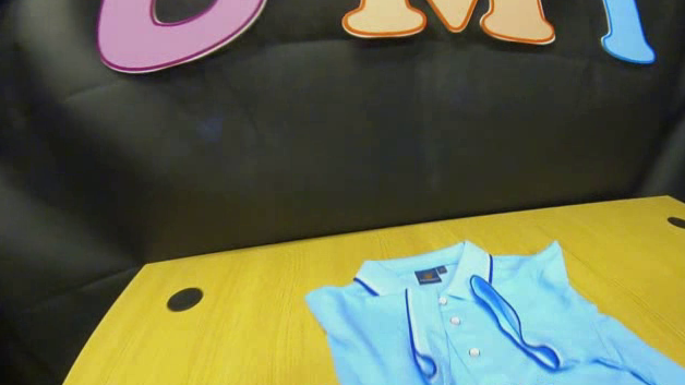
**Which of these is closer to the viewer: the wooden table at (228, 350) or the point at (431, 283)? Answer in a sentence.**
Of the wooden table at (228, 350) and the point at (431, 283), nearest the camera position is the wooden table at (228, 350).

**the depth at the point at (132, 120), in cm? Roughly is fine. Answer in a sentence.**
From where the picture was taken, the point at (132, 120) is about 45 cm away.

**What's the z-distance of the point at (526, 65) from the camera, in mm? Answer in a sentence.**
The distance from the camera to the point at (526, 65) is 457 mm.

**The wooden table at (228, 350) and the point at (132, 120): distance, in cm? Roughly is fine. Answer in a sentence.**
The real-world distance between the wooden table at (228, 350) and the point at (132, 120) is approximately 39 cm.

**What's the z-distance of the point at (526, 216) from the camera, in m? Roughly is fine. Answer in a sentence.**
The point at (526, 216) lies at roughly 0.51 m from the camera.

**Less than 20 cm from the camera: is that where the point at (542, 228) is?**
No.

